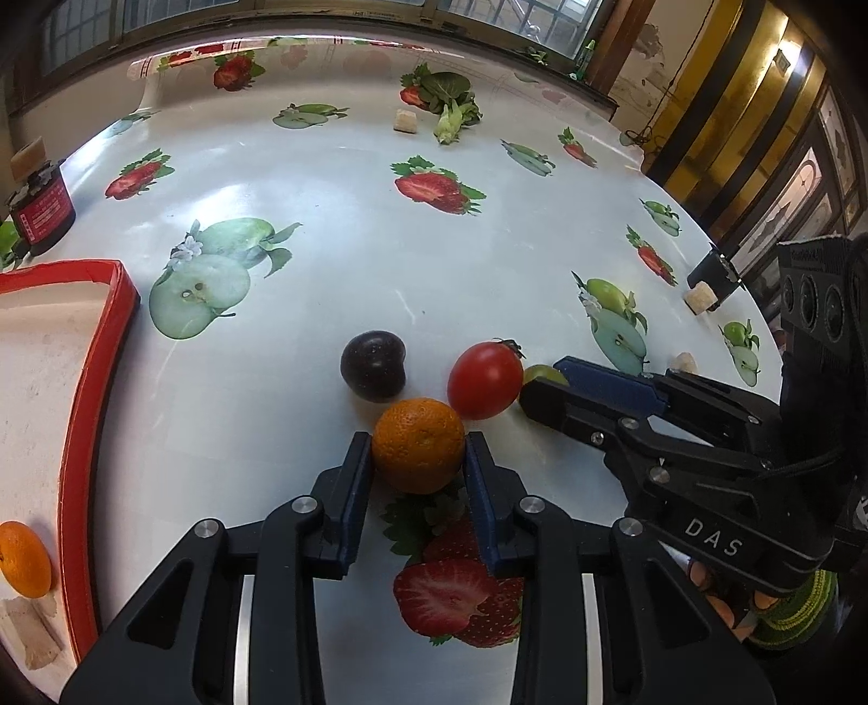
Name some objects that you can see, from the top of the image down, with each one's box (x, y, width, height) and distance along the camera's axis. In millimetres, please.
green leafy vegetable: [420, 72, 51, 32]; 343 mm
green leafy vegetable: [433, 100, 30, 44]; 292 mm
beige wooden block: [393, 110, 24, 24]; 285 mm
red cherry tomato: [447, 340, 77, 80]; 126 mm

